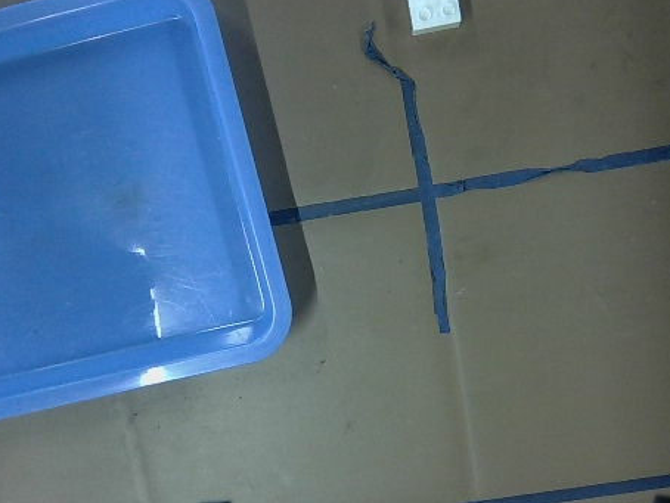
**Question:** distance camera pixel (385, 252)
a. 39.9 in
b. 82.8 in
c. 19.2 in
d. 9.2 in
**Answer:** c

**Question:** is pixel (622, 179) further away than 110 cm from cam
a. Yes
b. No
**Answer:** b

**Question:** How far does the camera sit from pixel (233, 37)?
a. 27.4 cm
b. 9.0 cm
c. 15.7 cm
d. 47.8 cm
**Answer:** d

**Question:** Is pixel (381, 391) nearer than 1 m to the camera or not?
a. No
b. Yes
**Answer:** b

